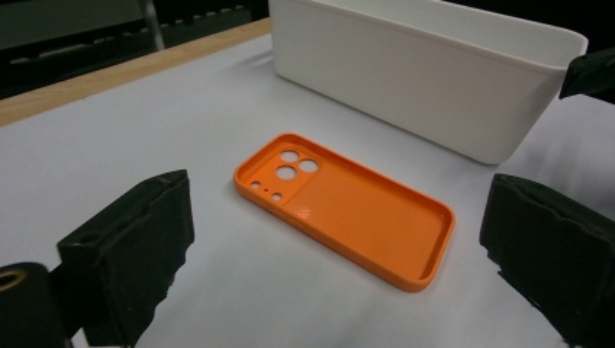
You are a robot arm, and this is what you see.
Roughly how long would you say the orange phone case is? Best guess, 15.4 cm.
